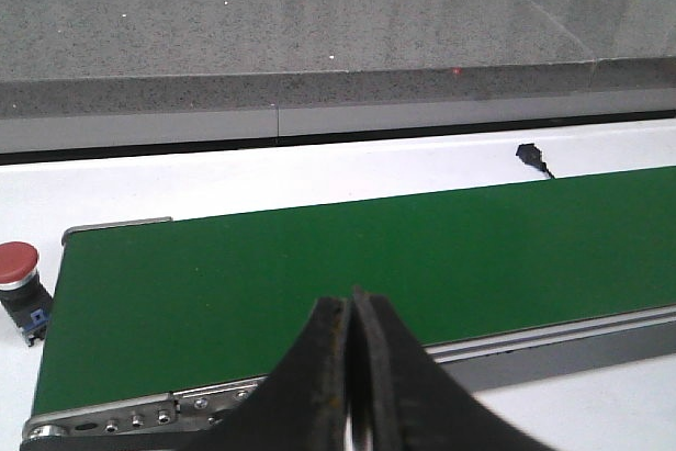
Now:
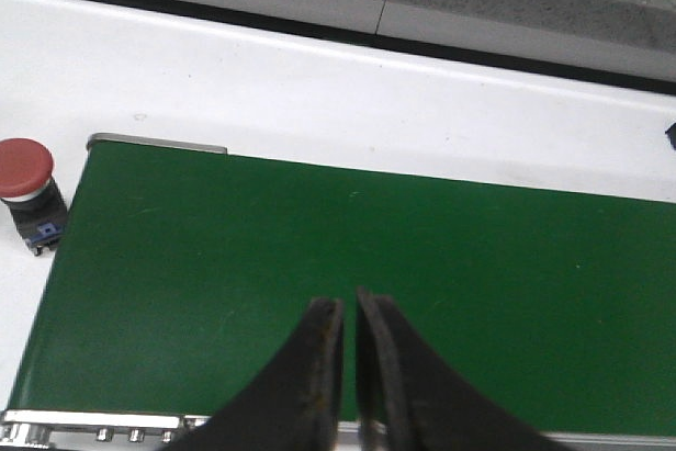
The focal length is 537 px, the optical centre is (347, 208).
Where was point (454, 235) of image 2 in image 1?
[361, 235]
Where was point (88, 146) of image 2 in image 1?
[63, 242]
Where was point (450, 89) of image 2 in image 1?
[345, 160]
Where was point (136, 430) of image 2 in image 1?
[136, 415]
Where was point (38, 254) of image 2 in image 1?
[31, 344]
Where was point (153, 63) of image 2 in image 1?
[103, 192]
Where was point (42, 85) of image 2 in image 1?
[13, 226]
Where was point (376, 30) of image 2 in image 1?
[278, 133]
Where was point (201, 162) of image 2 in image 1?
[155, 230]
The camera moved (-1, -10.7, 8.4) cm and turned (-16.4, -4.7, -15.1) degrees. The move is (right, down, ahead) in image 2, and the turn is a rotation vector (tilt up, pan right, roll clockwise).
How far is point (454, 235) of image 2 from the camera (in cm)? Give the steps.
Match in image 1: (361, 235)
Lens distortion: small
Without the rotation = (361, 235) rotated by (16.4, 4.7, 15.1) degrees = (419, 89)
Parallax in y = 89 - 235 = -146 px
Pixels from centre = 89 - 208 = -119 px
Depth = (focal length * move down - pixels from centre * move ahead) / parallax = (537 * (-10.7) - (-119) * 8.4) / (-146) = (-5745.9 - (-999.6)) / (-146) = -4746.3 / (-146) = 32.5 cm
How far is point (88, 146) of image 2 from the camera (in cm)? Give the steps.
Match in image 1: (63, 242)
Lens distortion: small
Without the rotation = (63, 242) rotated by (16.4, 4.7, 15.1) degrees = (128, 19)
Parallax in y = 19 - 146 = -127 px
Pixels from centre = 19 - 208 = -189 px
Depth = (focal length * move down - pixels from centre * move ahead) / parallax = (537 * (-10.7) - (-189) * 8.4) / (-127) = (-5745.9 - (-1587.6)) / (-127) = -4158.3 / (-127) = 32.7 cm
